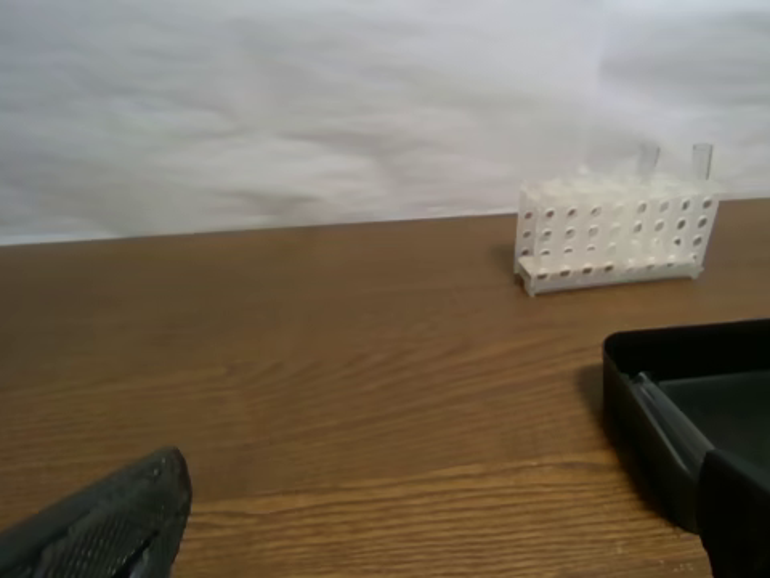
> Question for the scene: gripper goes 80 cm ahead in its facing direction — is the white translucent tube rack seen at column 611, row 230 still beyond it?
No.
> What left-right shift would put the TCP in line with the white translucent tube rack? (in cm)
That's 13.1 cm to the right.
